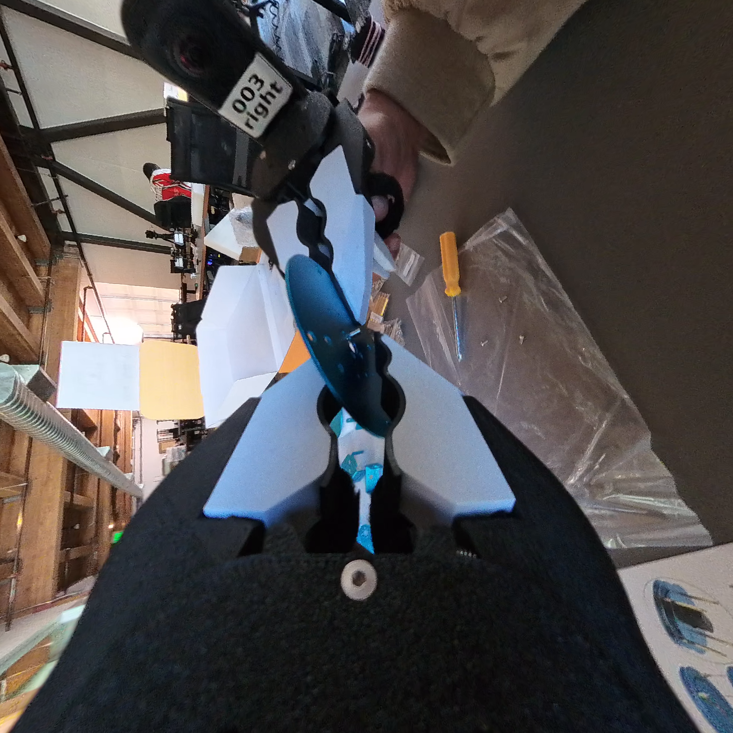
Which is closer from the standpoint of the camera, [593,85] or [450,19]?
[450,19]

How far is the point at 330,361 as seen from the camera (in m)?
0.11

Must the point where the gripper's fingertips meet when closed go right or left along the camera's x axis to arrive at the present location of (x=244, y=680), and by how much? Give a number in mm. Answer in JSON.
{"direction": "left", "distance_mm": 16}

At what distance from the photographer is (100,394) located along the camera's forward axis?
1.05m

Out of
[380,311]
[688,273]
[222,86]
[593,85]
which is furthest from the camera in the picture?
[380,311]

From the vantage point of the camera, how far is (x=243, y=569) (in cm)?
5.1

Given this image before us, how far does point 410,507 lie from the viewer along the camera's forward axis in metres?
0.07

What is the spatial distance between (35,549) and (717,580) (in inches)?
309.45

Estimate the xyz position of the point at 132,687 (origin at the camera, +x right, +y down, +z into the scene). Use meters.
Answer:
(-0.030, 0.041, 0.039)

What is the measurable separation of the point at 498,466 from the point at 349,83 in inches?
27.22

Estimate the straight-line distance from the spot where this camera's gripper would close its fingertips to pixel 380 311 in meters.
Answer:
0.33

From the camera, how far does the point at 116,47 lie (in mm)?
4364

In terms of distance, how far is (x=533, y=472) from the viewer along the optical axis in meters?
0.07

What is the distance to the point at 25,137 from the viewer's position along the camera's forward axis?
4948mm

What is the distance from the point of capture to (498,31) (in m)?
0.21

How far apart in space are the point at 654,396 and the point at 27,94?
7.96 m

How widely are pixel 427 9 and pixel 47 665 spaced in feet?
19.03

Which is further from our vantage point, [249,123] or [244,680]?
[249,123]

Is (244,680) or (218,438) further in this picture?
(218,438)

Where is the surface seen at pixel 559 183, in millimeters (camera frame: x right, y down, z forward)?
(161, -152, 256)

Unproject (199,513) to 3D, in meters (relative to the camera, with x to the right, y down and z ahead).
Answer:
(-0.034, 0.030, 0.063)

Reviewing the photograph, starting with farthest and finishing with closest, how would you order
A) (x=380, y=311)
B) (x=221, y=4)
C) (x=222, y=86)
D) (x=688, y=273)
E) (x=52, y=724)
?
(x=380, y=311) → (x=688, y=273) → (x=222, y=86) → (x=221, y=4) → (x=52, y=724)

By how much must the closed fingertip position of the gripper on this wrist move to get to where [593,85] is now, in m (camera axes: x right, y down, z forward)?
(0.173, -0.199, 0.081)

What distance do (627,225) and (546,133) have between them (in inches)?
4.44

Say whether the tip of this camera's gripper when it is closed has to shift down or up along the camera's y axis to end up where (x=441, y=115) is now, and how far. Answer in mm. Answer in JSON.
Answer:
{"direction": "up", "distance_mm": 180}

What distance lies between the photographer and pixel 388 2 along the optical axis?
21.9cm

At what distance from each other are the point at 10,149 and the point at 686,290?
8.37m
